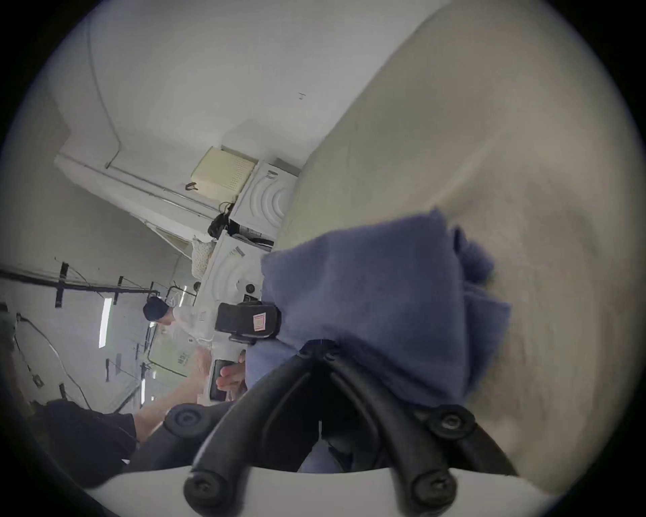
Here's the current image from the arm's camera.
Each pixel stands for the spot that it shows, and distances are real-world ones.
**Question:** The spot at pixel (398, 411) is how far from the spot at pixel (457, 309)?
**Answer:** About 0.05m.

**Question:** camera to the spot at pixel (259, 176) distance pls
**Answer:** About 1.28m.

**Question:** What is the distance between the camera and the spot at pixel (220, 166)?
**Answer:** About 1.30m.

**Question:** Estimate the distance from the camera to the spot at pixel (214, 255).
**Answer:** About 1.06m.

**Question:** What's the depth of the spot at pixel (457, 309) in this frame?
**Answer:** About 0.07m.

